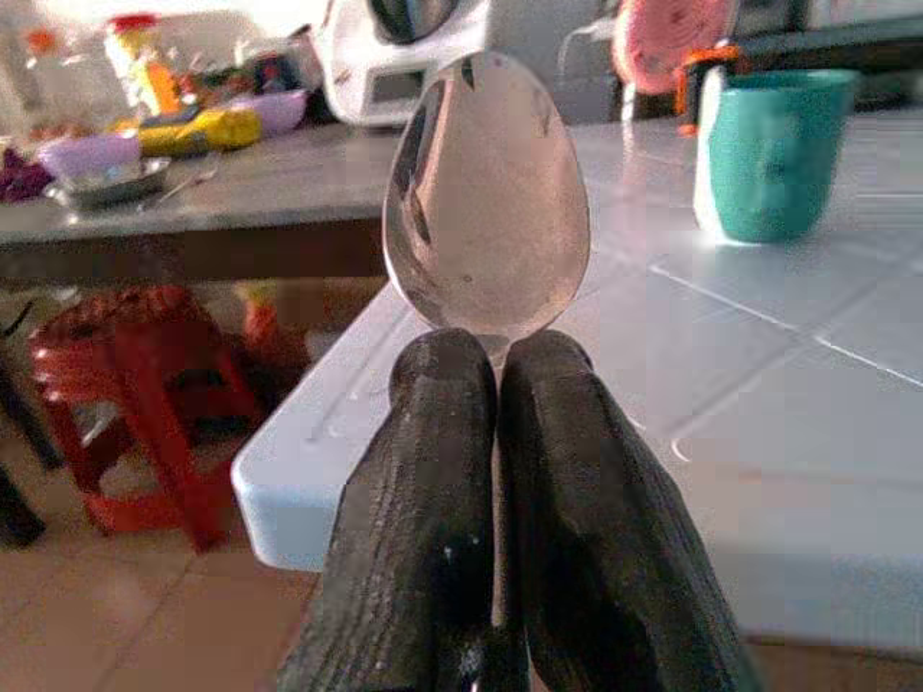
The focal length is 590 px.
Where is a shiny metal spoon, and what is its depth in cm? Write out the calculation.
Pixel: (485, 201)
Endpoints: (426, 319), (552, 102)
Span in pixels = √((552 - 426)² + (319 - 102)²) = 251 px
Physical span ≈ 5.2 cm
Depth = focal length × physical span / span in pixels = 590 × 5.2 / 251 = 12.2 cm
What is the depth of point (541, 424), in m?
0.071
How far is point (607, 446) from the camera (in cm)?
6.6
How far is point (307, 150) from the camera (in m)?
0.882
